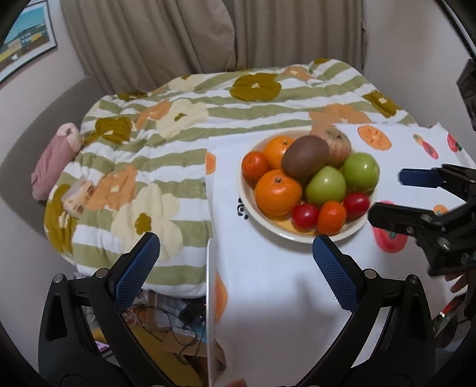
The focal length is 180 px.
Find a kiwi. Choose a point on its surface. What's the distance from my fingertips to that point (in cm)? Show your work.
Where the fingertips would meet: pixel (236, 230), depth ≈ 13.1 cm
Kiwi: pixel (308, 153), depth ≈ 19.5 cm
Forward = object depth − fingertip depth = 19.5 − 13.1 = 6.4 cm
Right of the fingertips ≈ 8.0 cm
Down from the fingertips ≈ -6.7 cm
Total distance = √(forward² + right² + down²) = √(6.4² + 8.0² + (-6.7)²) = 12.2 cm
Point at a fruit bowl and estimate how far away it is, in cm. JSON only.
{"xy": [283, 222], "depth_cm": 22.3}
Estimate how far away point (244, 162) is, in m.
0.24
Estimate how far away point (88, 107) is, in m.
0.86
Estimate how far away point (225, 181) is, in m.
0.28
